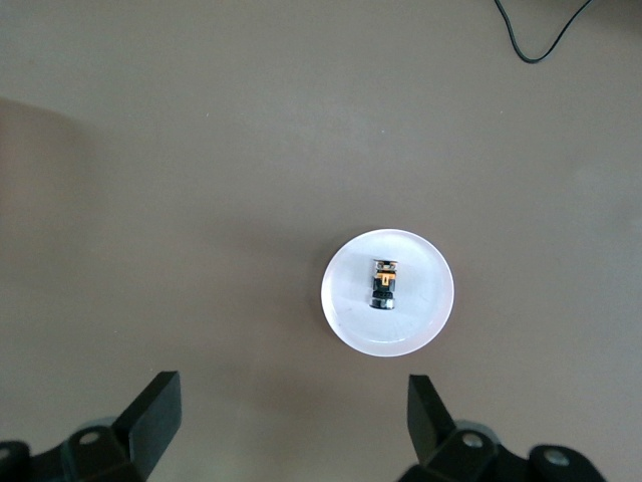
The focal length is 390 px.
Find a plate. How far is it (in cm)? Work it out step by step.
Pixel: (395, 331)
Edges: (321, 292), (453, 292)
Apparent span = 453 - 321 = 132 px
Real span ≈ 18.4 cm
Depth = focal length * real span / apparent span = 390 * 18.4 / 132 = 54.4 cm
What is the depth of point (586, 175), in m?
0.52
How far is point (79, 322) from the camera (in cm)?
58.4
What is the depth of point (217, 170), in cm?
54.0
